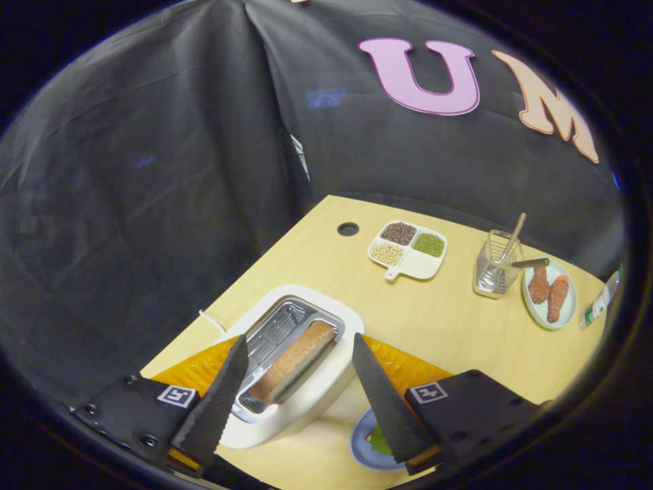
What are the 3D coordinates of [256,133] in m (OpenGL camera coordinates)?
(-0.196, 0.380, -0.553)

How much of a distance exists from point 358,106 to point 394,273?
50.6cm

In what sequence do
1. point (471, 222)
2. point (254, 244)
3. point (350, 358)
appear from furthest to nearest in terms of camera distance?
point (254, 244) → point (471, 222) → point (350, 358)

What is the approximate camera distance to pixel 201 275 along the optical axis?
59.8 centimetres

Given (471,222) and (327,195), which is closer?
(471,222)

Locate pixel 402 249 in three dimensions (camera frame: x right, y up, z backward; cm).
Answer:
(16.1, -1.0, -45.4)

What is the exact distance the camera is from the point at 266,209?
2.311ft

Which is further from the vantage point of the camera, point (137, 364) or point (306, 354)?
point (137, 364)

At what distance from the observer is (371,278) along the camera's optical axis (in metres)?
0.430

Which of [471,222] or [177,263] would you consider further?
[471,222]

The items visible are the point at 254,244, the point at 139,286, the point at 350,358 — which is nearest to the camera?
the point at 350,358

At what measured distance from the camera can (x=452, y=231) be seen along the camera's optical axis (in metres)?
0.505

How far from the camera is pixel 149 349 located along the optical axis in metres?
0.501

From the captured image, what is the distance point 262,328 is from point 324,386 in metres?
0.092

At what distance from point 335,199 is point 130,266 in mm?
646

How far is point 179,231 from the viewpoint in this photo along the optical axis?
500mm

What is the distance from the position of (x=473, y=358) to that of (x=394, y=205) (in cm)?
55.4

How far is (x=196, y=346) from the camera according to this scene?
32.8 centimetres

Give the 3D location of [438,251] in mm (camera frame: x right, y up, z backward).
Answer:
(241, -13, -438)

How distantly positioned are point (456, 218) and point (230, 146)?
70.0 centimetres

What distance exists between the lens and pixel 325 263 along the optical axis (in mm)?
477

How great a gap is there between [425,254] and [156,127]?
0.701m

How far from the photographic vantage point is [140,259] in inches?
17.01
